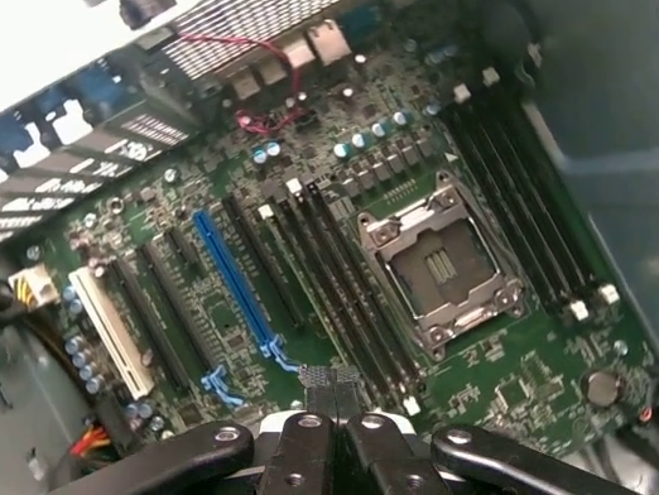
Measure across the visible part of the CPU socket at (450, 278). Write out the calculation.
True size ~ 8.3 cm
Edges: (412, 206), (476, 325)
Size in the image = sqrt((476 - 412)**2 + (325 - 206)**2) = 135 px
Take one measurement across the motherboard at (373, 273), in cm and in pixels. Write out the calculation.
True size ~ 31.3 cm
Edges: (115, 401), (561, 181)
Size in the image = sqrt((561 - 115)**2 + (401 - 181)**2) = 497 px
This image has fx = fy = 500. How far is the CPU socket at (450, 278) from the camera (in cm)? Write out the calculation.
Distance = focal length * true size / size in the image = 500 * 8.3 / 135 = 30.7 cm
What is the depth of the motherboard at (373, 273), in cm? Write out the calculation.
Distance = focal length * true size / size in the image = 500 * 31.3 / 497 = 31.5 cm
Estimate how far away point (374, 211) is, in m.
0.31
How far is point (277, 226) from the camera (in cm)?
29.5
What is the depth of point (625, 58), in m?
0.21
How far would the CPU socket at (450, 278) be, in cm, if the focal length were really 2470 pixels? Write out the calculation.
Distance = focal length * true size / size in the image = 2470 * 8.3 / 135 = 151.9 cm
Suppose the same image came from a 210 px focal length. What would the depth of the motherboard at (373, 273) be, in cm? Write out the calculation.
Distance = focal length * true size / size in the image = 210 * 31.3 / 497 = 13.2 cm
